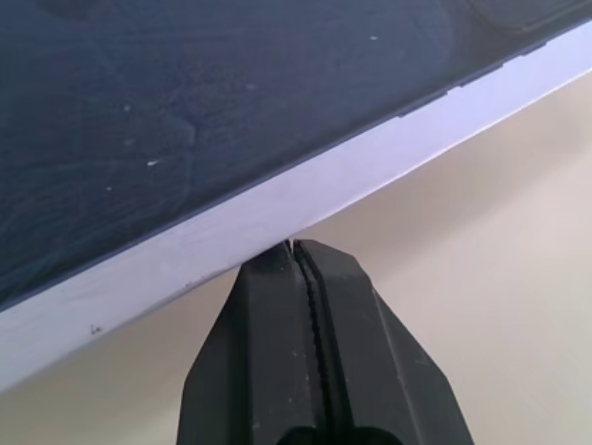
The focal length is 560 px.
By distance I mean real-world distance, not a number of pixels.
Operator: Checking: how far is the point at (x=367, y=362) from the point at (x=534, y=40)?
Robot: The segment joining the point at (x=367, y=362) and the point at (x=534, y=40) has a length of 7.7 centimetres.
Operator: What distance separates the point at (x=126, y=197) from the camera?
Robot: The range from the camera to the point at (x=126, y=197) is 8.0 centimetres.
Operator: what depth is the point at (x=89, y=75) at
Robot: From where the picture was taken, the point at (x=89, y=75) is about 8.1 centimetres away.
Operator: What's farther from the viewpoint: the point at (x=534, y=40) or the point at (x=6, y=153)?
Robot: Between the point at (x=534, y=40) and the point at (x=6, y=153), the object deeper in the scene is the point at (x=534, y=40).
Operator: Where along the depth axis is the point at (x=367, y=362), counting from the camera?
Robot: Seen from the camera, the point at (x=367, y=362) lies at a depth of 6.7 centimetres.
